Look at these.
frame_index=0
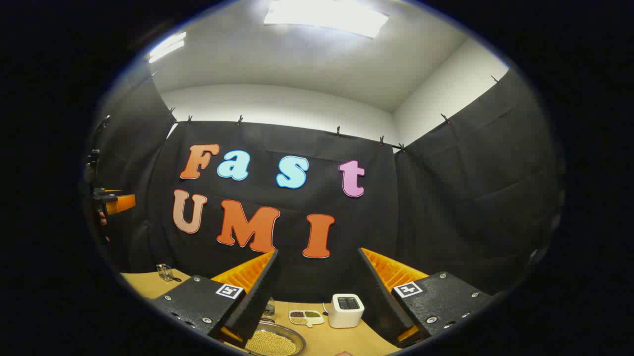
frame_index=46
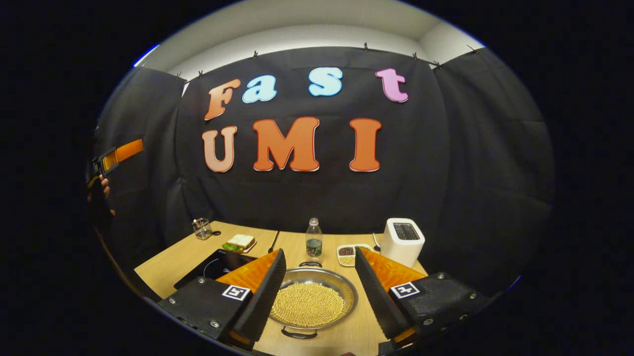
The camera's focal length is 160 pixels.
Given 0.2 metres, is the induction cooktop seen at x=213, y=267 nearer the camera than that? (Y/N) N
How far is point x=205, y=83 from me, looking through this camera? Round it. 0.71 metres
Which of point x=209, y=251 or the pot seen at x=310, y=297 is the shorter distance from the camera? The pot seen at x=310, y=297
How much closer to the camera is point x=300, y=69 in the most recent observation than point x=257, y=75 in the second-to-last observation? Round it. 1.58 metres
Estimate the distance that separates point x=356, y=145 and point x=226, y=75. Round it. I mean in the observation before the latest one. 3.13 metres
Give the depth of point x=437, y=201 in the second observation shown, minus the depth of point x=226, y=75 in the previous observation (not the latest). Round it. -1.34 metres
